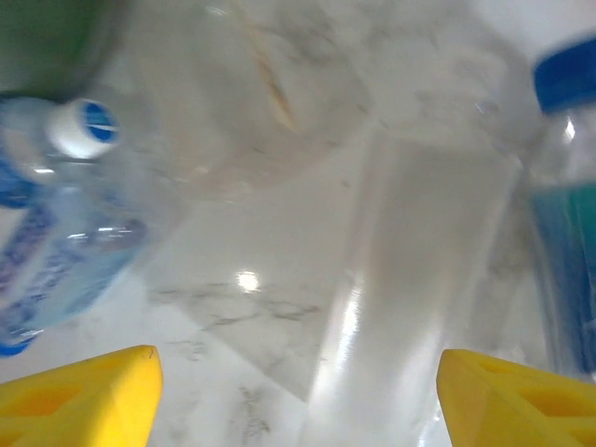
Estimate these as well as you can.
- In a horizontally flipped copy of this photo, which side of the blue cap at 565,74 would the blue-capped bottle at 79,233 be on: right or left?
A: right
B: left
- A
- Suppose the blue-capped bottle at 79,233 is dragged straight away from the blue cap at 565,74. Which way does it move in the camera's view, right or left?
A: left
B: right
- A
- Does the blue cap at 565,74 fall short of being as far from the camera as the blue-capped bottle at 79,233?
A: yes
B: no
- A
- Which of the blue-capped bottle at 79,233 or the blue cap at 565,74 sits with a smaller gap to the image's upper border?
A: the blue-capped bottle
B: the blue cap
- B
